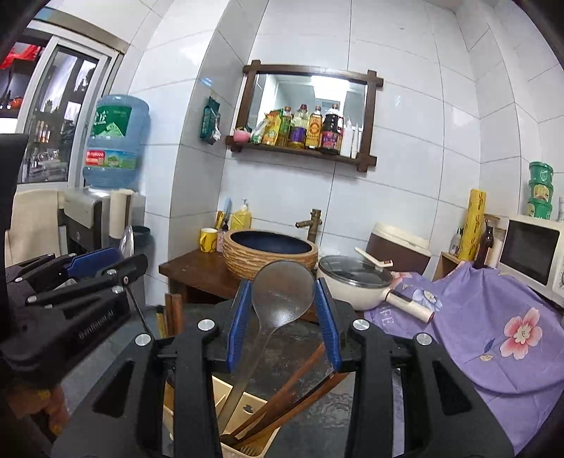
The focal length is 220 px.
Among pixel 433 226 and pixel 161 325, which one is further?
pixel 433 226

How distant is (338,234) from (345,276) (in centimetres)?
43.6

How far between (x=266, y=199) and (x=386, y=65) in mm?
1057

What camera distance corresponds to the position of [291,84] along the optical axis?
1009 mm

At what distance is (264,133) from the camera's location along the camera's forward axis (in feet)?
3.250

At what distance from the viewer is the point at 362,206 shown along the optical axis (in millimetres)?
1026

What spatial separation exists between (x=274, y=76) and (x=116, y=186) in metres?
0.996

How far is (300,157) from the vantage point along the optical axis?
3.469 ft

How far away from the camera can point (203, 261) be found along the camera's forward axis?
2.985ft

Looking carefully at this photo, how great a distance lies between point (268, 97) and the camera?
1.049 meters

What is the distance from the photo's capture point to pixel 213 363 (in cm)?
6.0

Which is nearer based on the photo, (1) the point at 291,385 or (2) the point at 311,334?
(1) the point at 291,385

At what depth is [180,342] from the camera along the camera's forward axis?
0.063 metres

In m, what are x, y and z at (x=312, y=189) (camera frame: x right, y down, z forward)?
(0.153, -0.192, 1.067)

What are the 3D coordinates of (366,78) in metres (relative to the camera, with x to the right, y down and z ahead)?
(0.446, -0.783, 0.878)

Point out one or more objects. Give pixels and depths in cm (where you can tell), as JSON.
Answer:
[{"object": "dark glass table", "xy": [289, 338]}, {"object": "cream utensil holder", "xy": [222, 395]}, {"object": "purple flowered cloth", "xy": [494, 331]}, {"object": "dull grey ladle-like spoon", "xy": [282, 292], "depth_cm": 12.5}]

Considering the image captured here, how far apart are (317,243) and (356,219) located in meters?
0.231

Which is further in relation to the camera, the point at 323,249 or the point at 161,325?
the point at 323,249
